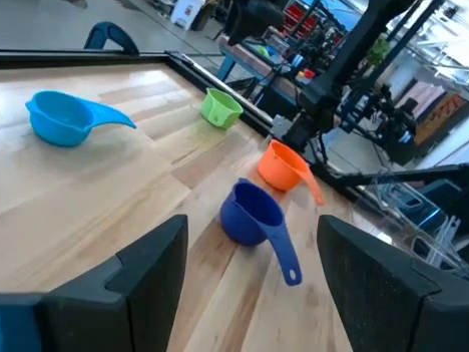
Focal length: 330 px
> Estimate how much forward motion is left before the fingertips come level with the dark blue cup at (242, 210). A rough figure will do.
Something like 24 centimeters.
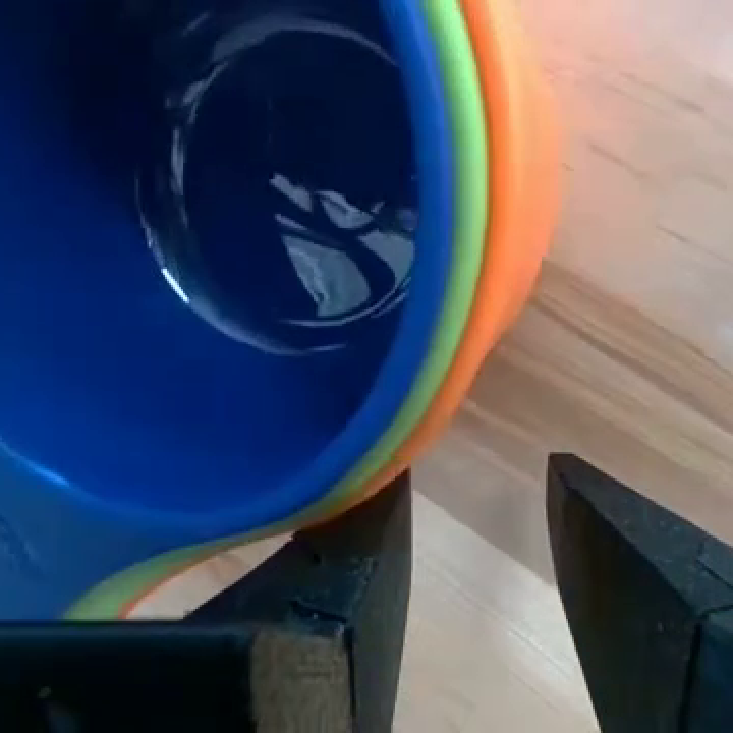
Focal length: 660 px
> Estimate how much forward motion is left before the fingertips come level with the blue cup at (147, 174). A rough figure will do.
Something like 3 centimeters.
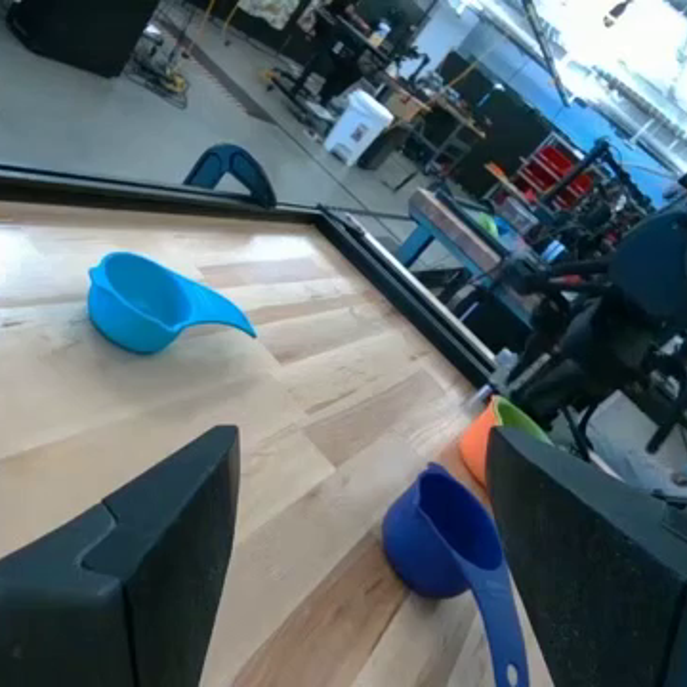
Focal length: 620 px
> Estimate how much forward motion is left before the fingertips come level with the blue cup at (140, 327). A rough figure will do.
Something like 25 centimeters.
